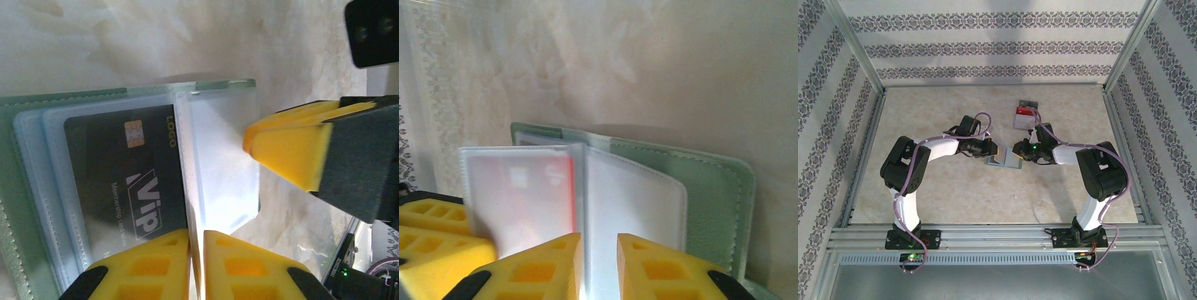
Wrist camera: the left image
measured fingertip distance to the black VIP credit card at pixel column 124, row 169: 44 mm
